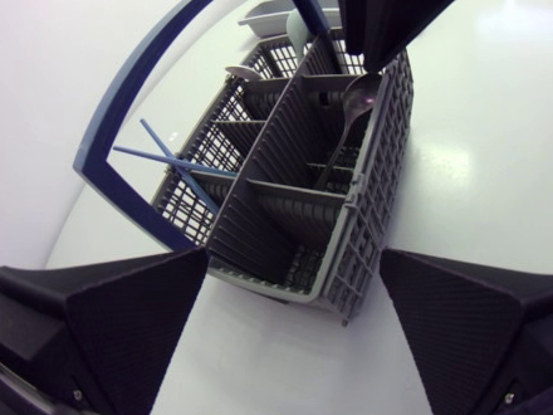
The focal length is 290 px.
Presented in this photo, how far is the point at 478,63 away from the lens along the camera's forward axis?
0.267m

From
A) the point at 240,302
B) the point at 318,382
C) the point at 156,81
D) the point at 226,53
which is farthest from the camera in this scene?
the point at 156,81

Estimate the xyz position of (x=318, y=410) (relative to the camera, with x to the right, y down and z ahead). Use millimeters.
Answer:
(31, 169, 191)

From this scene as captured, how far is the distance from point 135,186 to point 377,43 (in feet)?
1.489

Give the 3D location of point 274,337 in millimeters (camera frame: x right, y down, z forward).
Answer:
(-3, 118, 239)

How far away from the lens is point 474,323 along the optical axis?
0.049 metres

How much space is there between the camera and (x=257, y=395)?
0.218 metres

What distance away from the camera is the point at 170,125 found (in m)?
0.503

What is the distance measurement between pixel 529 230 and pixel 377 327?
0.158m

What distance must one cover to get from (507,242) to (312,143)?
0.633ft

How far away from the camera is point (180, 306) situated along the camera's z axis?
86 mm

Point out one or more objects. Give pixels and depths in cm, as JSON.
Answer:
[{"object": "spoon", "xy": [362, 96], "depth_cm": 19.1}]

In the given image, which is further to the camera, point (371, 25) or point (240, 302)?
point (240, 302)

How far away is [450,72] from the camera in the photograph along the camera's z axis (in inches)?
11.06

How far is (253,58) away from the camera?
260 millimetres

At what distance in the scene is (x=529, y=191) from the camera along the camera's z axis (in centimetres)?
18.4

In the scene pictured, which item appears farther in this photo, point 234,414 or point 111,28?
point 111,28

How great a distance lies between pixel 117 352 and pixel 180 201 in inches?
7.13
